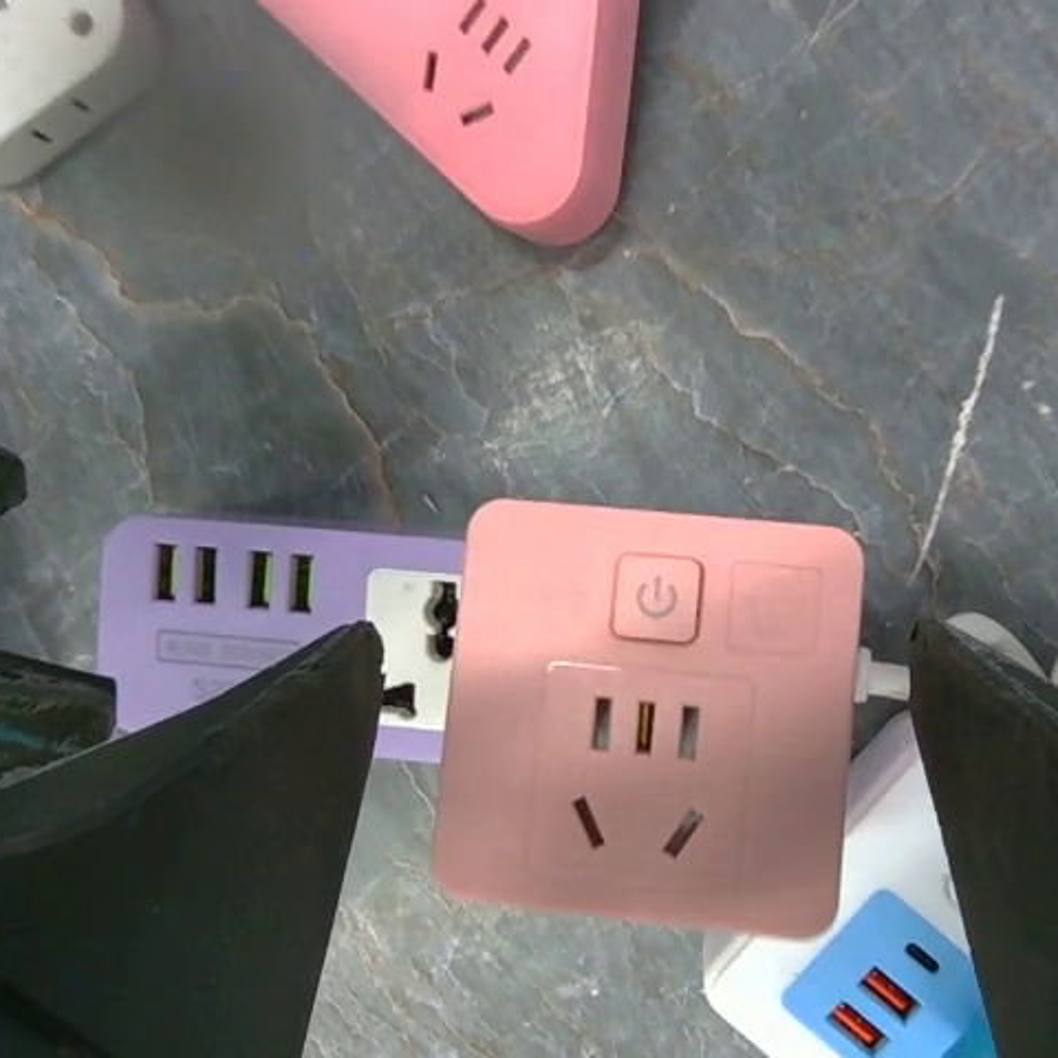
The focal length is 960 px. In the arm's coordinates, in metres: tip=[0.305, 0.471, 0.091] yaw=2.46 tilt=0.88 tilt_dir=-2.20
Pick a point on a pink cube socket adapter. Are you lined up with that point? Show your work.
Pink cube socket adapter: at (646, 743)
Spot straight below the gripper: (645, 641)
Gap right in the image ≈ 0.001 m
Gap up in the image ≈ -0.013 m
Image right, in the arm's axes = (cos(yaw), sin(yaw)) = (cos(2.46), sin(2.46)) = (-0.777, 0.630)
Image up, in the arm's axes = (-sin(yaw), cos(yaw)) = (-0.630, -0.777)
Move = gap right × image right + gap up × image up = 0.001 × (-0.777, 0.630) + (-0.013) × (-0.630, -0.777) = (0.007, 0.011) m
Goal = tip + move = (0.305, 0.471) + (0.007, 0.011) = (0.312, 0.482) m
Distance to move = √(0.007² + 0.011²) = 0.013 m
Lined up (within 0.02 m)? 0.013 < 0.02, so yes
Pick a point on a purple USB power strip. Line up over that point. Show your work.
Purple USB power strip: at (212, 607)
Spot straight below the gripper: (645, 641)
Gap right in the image ≈ -0.097 m
Gap up in the image ≈ 0.001 m
Image right, in the arm's axes = (cos(yaw), sin(yaw)) = (cos(2.46), sin(2.46)) = (-0.777, 0.630)
Image up, in the arm's axes = (-sin(yaw), cos(yaw)) = (-0.630, -0.777)
Move = gap right × image right + gap up × image up = -0.097 × (-0.777, 0.630) + 0.001 × (-0.630, -0.777) = (0.075, -0.062) m
Goal = tip + move = (0.305, 0.471) + (0.075, -0.062) = (0.380, 0.409) m
Distance to move = √(0.075² + (-0.062)²) = 0.097 m
Lined up before moving (within 0.02 m)? 0.097 ≥ 0.02, so no
